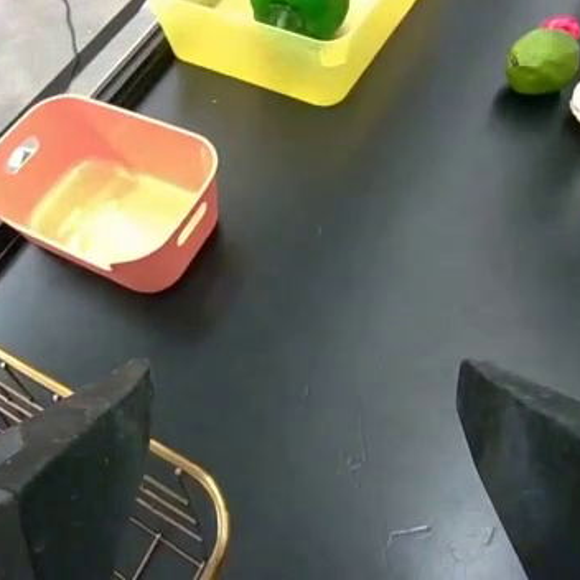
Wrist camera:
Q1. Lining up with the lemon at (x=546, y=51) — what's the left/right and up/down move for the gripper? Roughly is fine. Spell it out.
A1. nineteen centimetres right, then nine centimetres up

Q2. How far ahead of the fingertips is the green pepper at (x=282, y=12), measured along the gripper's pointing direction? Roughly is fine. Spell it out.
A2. thirty-eight centimetres

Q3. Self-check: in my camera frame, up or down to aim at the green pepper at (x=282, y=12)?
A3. up

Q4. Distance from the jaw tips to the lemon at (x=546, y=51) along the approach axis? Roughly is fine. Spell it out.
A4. thirty-two centimetres

